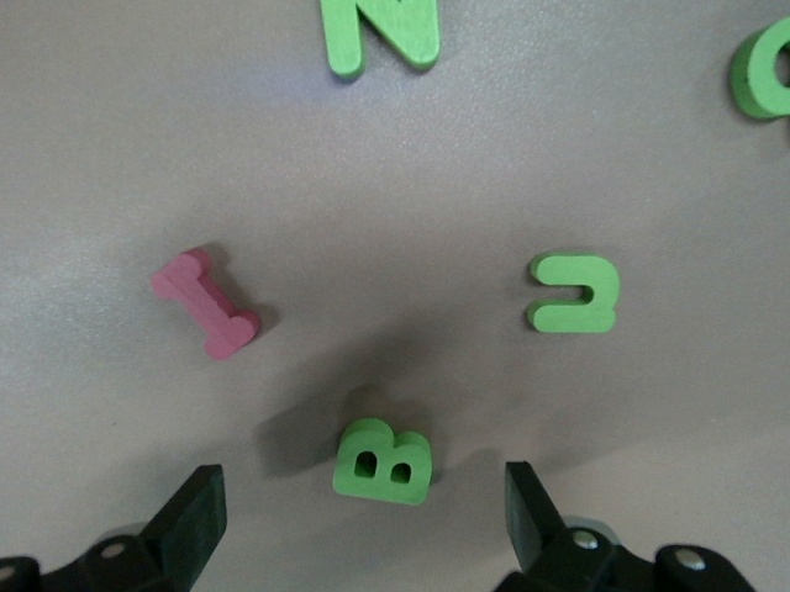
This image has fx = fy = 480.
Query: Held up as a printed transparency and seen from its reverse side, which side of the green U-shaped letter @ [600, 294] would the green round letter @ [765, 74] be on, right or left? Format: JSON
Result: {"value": "left"}
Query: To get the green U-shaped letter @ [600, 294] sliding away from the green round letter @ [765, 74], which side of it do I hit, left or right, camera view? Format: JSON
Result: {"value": "right"}
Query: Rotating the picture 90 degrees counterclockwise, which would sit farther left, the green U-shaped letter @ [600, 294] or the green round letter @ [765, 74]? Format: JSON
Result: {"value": "the green round letter"}
